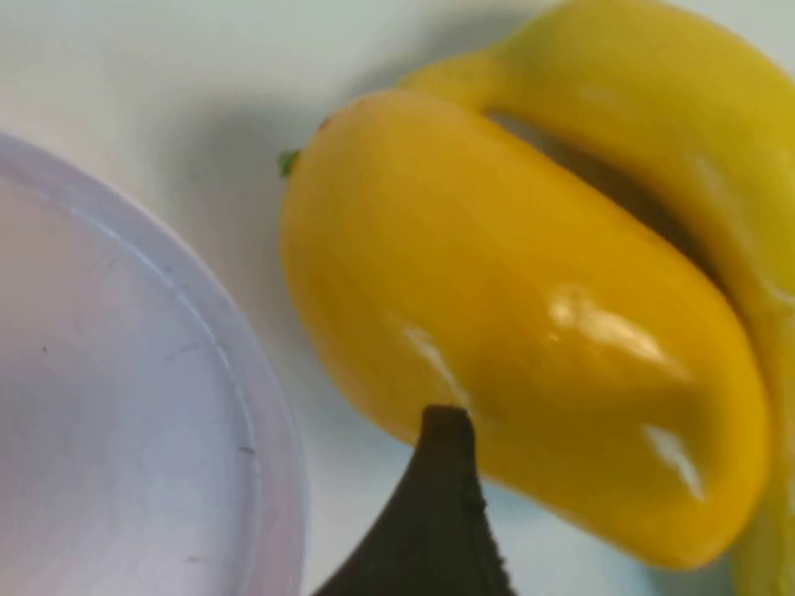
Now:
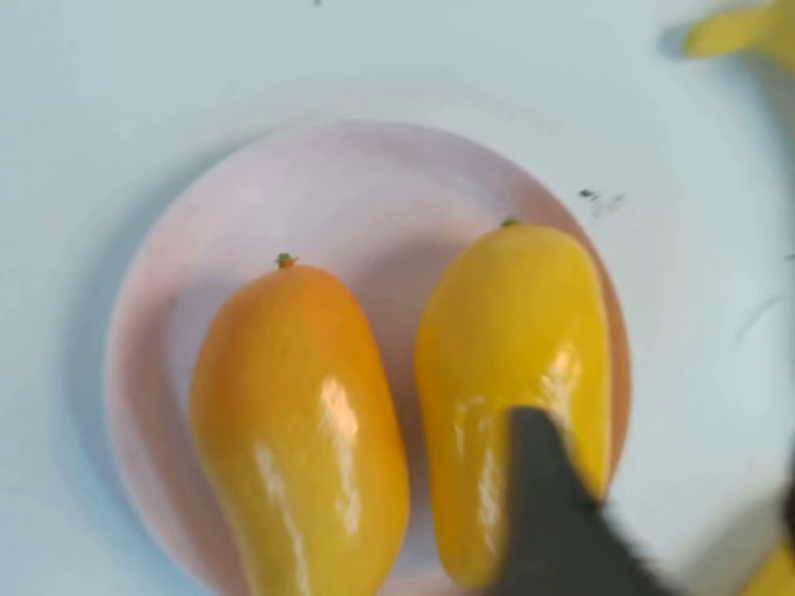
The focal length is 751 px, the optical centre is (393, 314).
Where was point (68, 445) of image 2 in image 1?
out of view
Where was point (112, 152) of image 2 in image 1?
out of view
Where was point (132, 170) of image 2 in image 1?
out of view
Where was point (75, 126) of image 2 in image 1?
out of view
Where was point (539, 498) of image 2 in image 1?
on the gripper
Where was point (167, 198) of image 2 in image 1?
out of view
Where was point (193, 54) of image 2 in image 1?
out of view
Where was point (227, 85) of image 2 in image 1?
out of view
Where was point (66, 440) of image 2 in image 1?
out of view
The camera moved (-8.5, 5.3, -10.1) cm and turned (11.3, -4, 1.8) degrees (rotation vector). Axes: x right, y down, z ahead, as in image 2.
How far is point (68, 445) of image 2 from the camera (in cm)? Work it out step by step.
Same point in image 1: out of view, so can't triangulate
Depth by eye ≈ 28.4 cm
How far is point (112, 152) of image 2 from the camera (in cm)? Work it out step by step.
Same point in image 1: out of view, so can't triangulate
Depth by eye ≈ 28.2 cm
